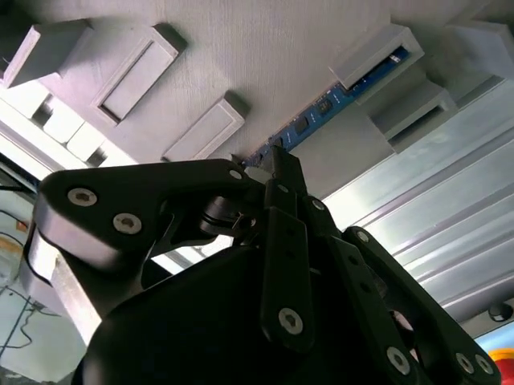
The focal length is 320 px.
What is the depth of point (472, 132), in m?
0.19
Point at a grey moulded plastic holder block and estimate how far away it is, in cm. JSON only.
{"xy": [157, 50], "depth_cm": 15.6}
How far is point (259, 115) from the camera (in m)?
0.18
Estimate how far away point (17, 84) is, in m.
0.14
